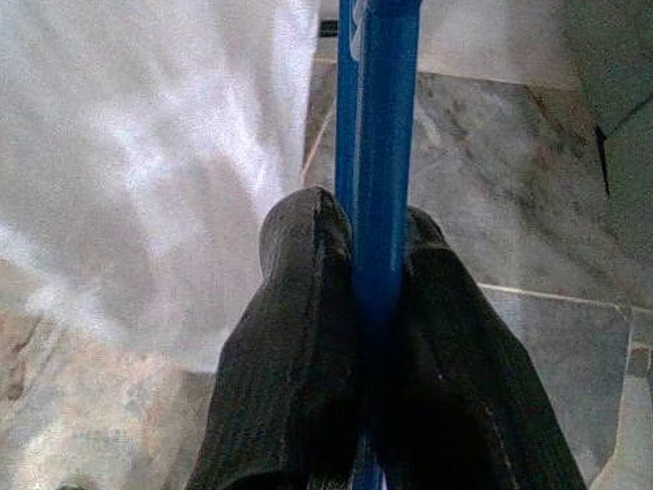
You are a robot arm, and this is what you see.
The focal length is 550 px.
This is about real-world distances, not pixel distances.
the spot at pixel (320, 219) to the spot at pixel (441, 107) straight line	758mm
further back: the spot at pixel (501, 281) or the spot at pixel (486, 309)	the spot at pixel (501, 281)
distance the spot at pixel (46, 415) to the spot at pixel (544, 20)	899mm
